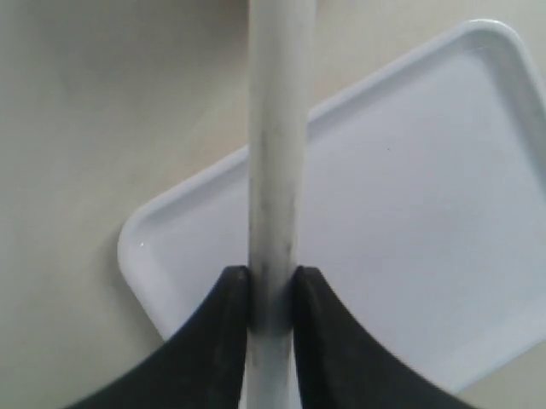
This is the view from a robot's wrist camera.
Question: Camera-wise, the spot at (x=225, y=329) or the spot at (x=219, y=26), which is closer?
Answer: The spot at (x=225, y=329).

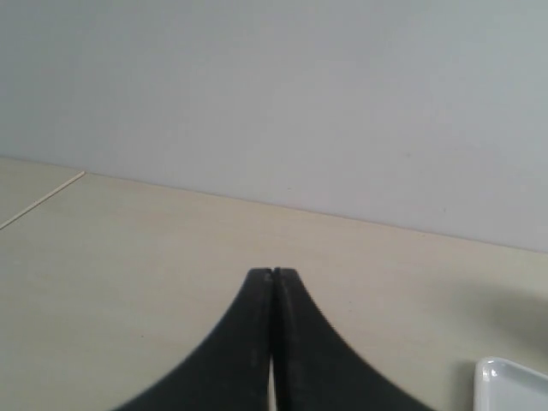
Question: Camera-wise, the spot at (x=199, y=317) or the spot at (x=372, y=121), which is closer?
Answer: The spot at (x=199, y=317).

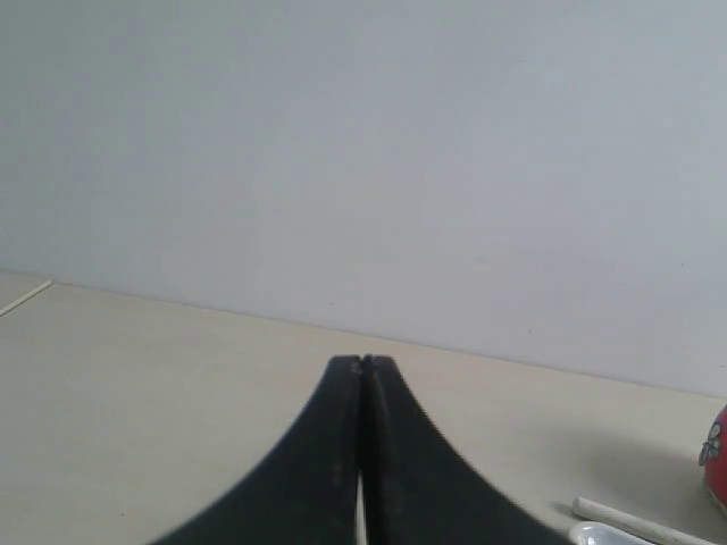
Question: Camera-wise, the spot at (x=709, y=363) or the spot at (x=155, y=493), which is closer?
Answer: The spot at (x=155, y=493).

